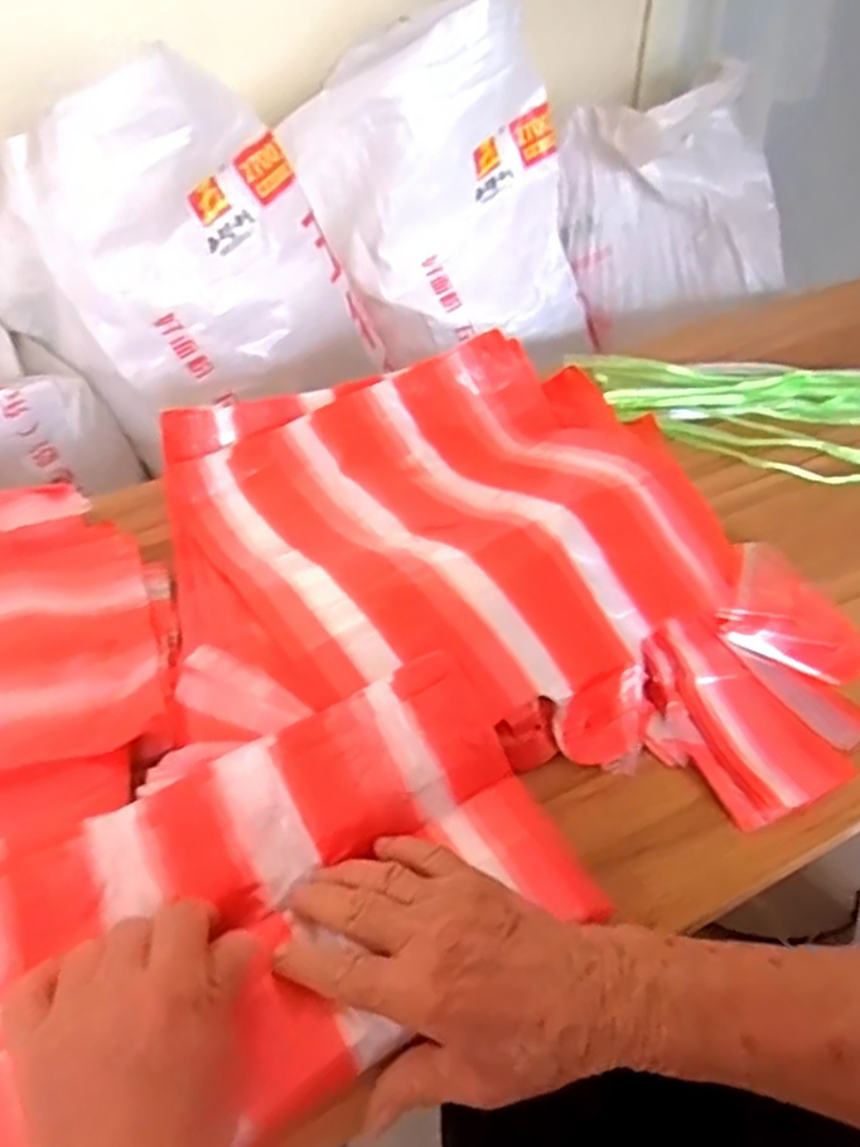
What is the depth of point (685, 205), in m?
0.934
